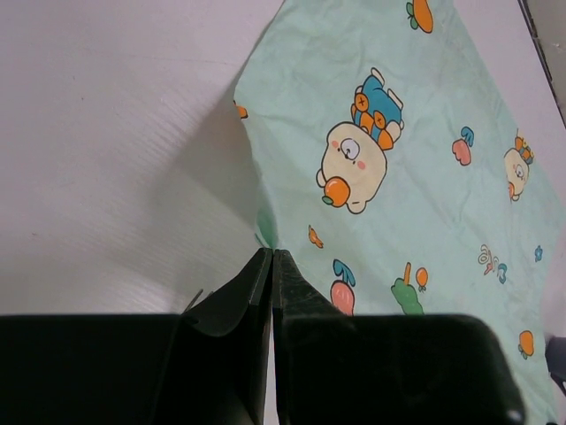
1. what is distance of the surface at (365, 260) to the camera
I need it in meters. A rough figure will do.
About 0.29 meters.
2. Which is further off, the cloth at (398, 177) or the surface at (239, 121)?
The cloth at (398, 177).
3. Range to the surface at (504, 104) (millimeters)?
About 416 millimeters.
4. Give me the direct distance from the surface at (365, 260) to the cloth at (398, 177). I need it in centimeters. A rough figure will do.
About 8 centimeters.
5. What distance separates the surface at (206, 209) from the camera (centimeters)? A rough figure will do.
About 21 centimeters.
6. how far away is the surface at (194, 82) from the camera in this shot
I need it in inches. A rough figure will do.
About 8 inches.
